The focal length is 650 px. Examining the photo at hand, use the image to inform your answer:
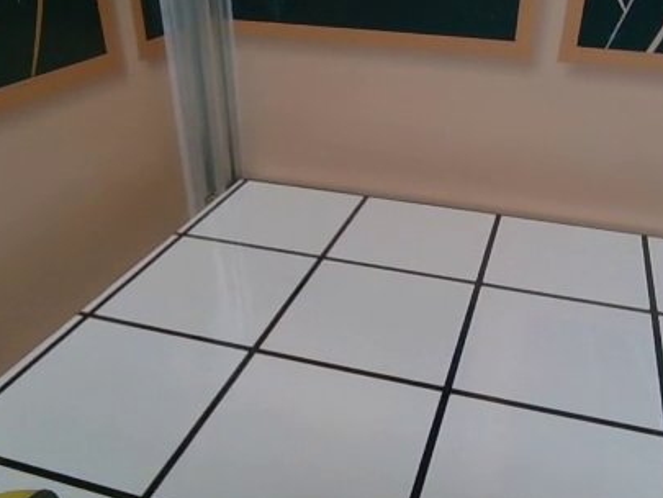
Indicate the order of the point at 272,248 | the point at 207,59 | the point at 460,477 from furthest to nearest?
the point at 207,59 > the point at 272,248 > the point at 460,477

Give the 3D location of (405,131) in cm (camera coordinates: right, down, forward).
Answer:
(5.7, -8.9, 49.8)

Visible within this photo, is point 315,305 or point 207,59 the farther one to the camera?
point 207,59

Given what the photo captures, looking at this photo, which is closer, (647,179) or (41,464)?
(41,464)

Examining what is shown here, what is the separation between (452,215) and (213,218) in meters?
0.170

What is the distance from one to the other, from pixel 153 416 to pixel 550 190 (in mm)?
331

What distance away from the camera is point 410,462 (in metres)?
0.261

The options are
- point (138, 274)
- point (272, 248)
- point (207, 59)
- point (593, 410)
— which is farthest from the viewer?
point (207, 59)

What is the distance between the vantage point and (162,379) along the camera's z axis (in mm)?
312

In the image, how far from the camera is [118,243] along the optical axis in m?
0.440

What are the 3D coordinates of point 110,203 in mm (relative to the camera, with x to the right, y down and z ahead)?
(-143, -29, 430)

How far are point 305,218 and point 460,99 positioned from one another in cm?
14.3

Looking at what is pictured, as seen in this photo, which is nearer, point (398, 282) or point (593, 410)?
point (593, 410)

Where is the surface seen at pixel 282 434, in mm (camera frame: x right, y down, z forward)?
(-21, 80, 278)

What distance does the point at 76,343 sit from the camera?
33.9 centimetres

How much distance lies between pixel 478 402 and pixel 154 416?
0.147m

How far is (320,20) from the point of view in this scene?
0.485m

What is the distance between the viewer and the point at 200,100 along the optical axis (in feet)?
1.660

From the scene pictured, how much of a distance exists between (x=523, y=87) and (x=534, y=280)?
0.151 m

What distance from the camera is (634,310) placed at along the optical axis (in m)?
0.354

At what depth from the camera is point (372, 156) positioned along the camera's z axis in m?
0.515

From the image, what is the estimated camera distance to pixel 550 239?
16.88 inches

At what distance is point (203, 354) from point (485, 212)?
266 mm
